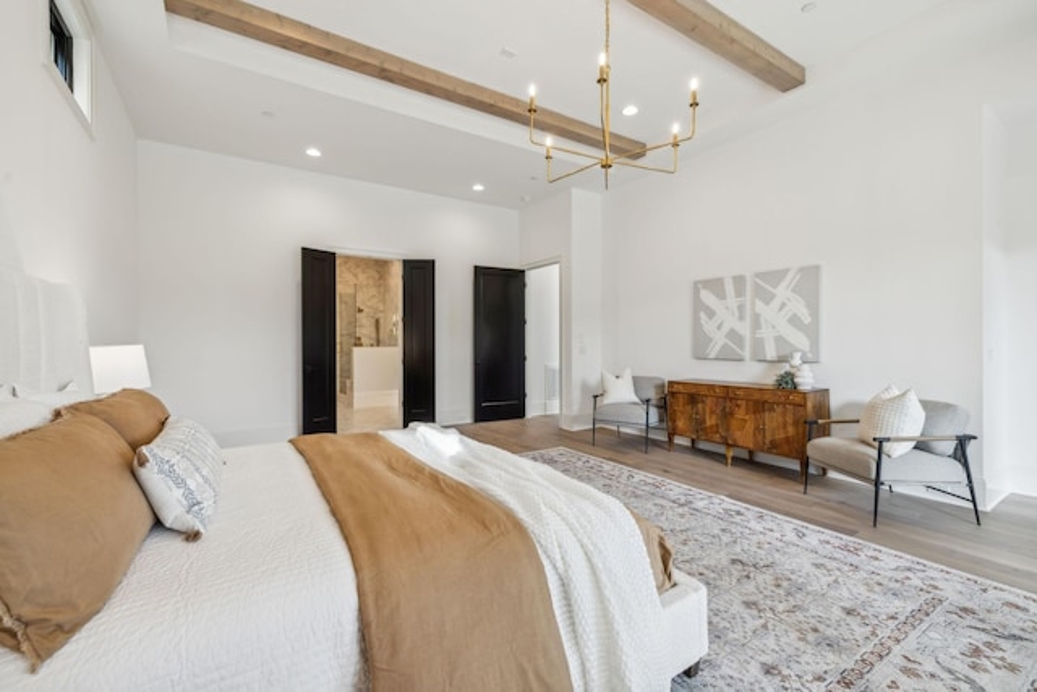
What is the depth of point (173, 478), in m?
1.36
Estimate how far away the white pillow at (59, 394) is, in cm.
166.5
